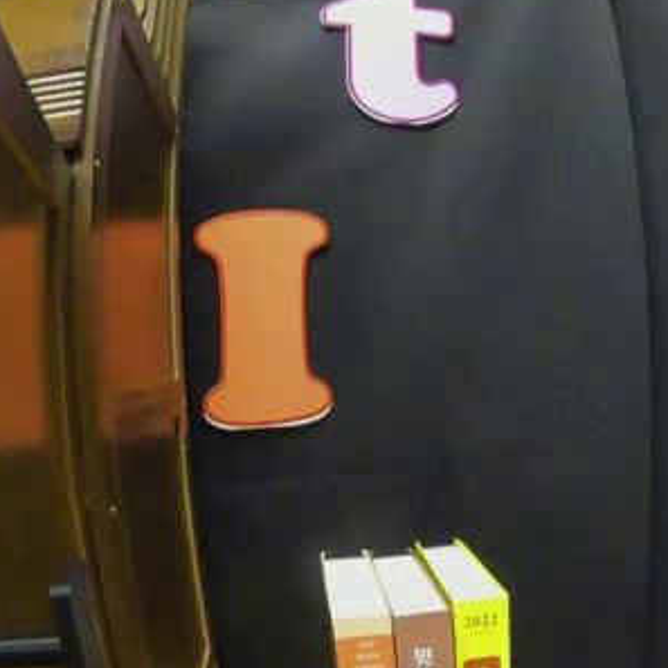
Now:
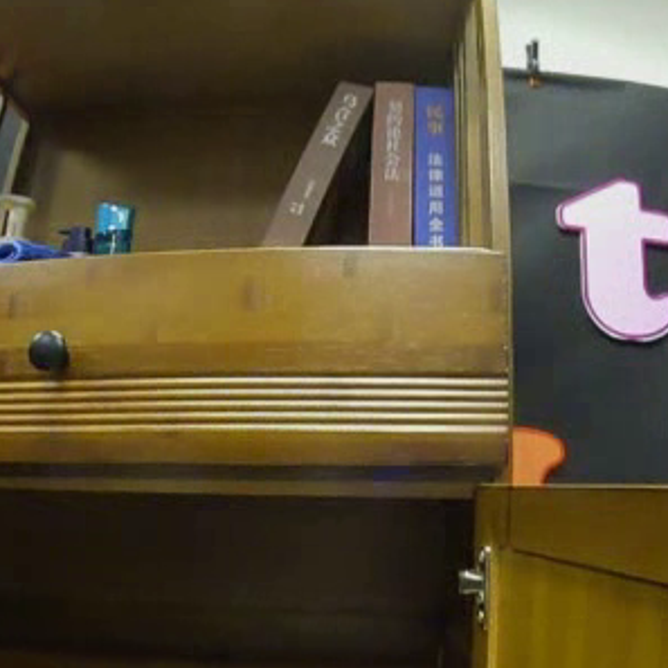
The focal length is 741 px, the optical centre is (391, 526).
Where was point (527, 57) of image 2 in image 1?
out of view
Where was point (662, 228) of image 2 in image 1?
[439, 23]
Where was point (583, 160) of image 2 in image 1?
out of view
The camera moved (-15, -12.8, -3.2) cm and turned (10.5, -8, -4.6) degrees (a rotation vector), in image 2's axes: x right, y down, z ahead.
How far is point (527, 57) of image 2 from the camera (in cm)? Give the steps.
Same point in image 1: out of view, so can't triangulate
Depth ≈ 99.2 cm
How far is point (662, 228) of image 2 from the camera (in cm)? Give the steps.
Same point in image 1: (439, 23)
Lens distortion: too large to triangulate
Depth ≈ 96.0 cm
